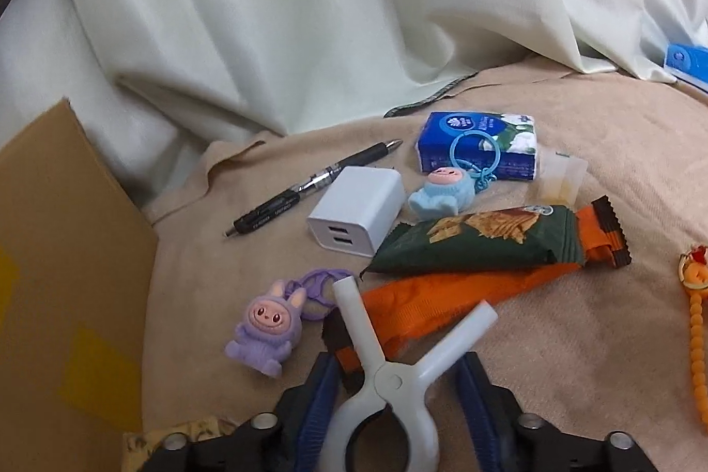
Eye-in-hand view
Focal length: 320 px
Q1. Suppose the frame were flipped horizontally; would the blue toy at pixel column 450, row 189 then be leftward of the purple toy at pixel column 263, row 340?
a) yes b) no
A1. a

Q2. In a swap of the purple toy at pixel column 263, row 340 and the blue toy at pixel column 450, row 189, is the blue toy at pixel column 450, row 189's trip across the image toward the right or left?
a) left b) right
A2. a

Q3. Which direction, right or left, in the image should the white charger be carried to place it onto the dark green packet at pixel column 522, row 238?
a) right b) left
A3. a

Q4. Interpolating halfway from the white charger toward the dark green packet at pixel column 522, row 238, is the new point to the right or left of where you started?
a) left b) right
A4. b

